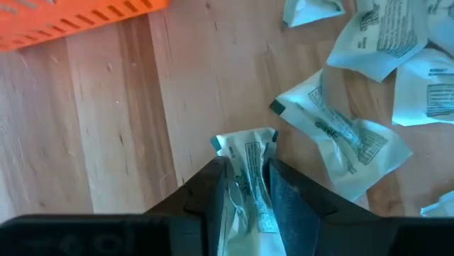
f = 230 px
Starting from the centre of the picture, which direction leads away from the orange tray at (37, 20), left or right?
right
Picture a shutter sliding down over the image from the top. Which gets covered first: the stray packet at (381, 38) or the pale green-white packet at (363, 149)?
the stray packet
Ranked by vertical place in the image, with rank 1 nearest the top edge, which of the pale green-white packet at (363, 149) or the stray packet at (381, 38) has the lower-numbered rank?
the stray packet
